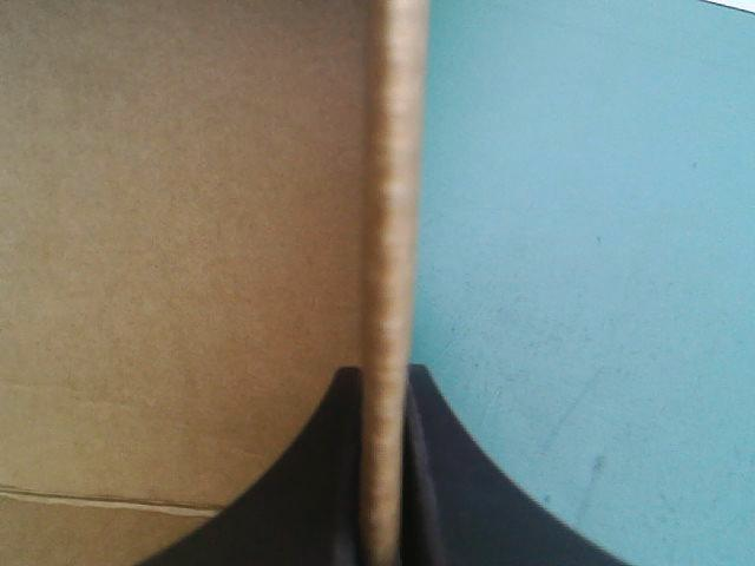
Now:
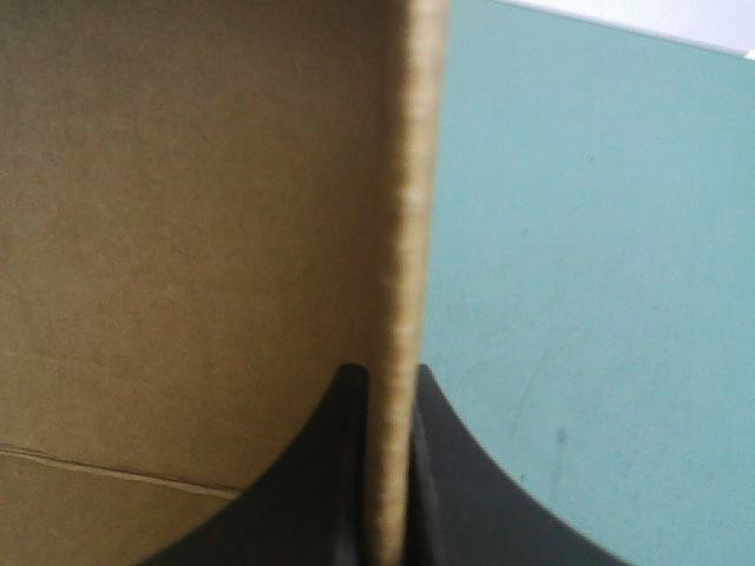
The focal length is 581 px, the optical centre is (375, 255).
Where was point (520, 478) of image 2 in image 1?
[547, 496]
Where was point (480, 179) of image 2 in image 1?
[555, 181]
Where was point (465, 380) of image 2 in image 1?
[504, 385]
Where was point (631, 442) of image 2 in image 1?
[681, 484]
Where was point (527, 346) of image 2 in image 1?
[578, 361]
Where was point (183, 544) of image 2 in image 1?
on the gripper
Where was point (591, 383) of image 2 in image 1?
[645, 413]
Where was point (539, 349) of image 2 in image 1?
[591, 367]
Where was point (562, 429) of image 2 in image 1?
[602, 455]
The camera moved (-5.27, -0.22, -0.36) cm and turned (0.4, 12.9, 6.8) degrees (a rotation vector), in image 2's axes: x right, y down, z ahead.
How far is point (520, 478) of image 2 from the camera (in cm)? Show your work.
Match in image 1: (547, 496)
Lens distortion: small
Without the rotation = (547, 496) rotated by (-0.4, -12.9, -6.8) degrees = (438, 476)
Shift in x = 438 − 520 = -82 px
Pixels from centre = 438 − 375 = 63 px
Depth = (focal length × move right − pixels from centre × move ahead) ÷ shift = (581 × (-5.27) − 63 × (-0.36)) ÷ (-82) = (-3061.87 − (-22.68)) ÷ (-82) = -3039.19 ÷ (-82) = 37.1 cm
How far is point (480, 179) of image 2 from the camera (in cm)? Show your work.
Match in image 1: (555, 181)
Lens distortion: small
Without the rotation = (555, 181) rotated by (-0.4, -12.9, -6.8) degrees = (410, 176)
Shift in x = 410 − 480 = -70 px
Pixels from centre = 410 − 375 = 35 px
Depth = (focal length × move right − pixels from centre × move ahead) ÷ shift = (581 × (-5.27) − 35 × (-0.36)) ÷ (-70) = (-3061.87 − (-12.6)) ÷ (-70) = -3049.27 ÷ (-70) = 43.6 cm
